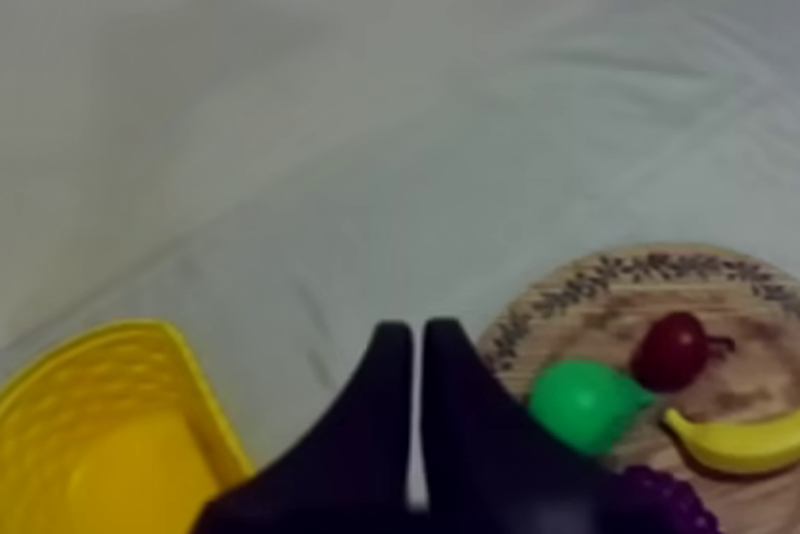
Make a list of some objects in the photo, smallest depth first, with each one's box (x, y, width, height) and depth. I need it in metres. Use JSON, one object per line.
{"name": "green toy fruit", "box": [528, 359, 126, 96], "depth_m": 0.453}
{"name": "red toy fruit", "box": [631, 311, 102, 81], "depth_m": 0.483}

